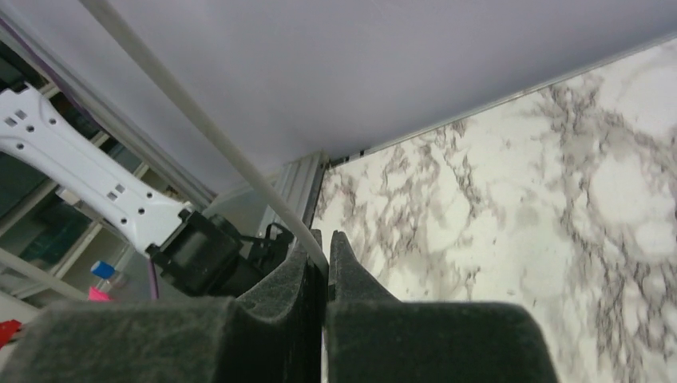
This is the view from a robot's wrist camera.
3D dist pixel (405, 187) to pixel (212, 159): 16.8 inches
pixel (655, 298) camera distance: 9.3 inches
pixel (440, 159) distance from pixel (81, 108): 24.7 inches
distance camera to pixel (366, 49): 19.7 inches
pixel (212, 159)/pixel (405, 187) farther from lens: pixel (212, 159)
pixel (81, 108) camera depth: 24.2 inches
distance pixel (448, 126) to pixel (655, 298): 12.4 inches
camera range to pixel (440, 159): 17.9 inches
